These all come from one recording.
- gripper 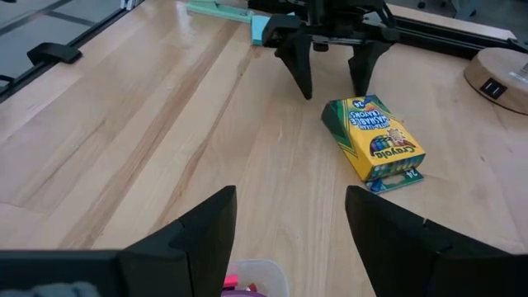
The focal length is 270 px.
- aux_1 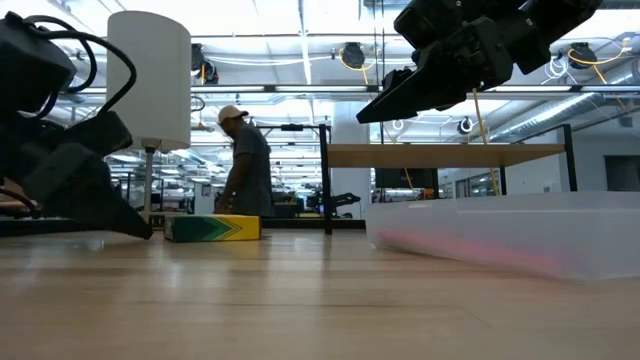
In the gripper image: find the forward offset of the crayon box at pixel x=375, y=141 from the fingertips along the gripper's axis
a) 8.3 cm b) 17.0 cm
b)

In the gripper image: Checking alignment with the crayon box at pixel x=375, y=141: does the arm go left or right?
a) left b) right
b)

